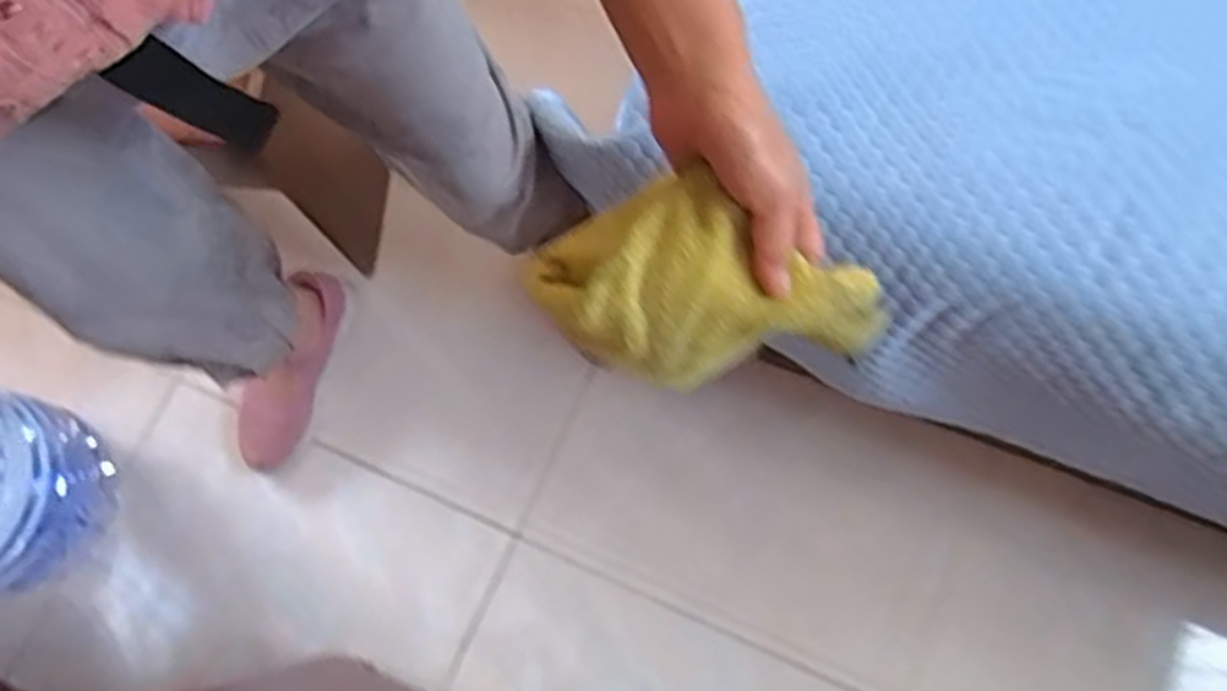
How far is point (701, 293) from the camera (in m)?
0.47
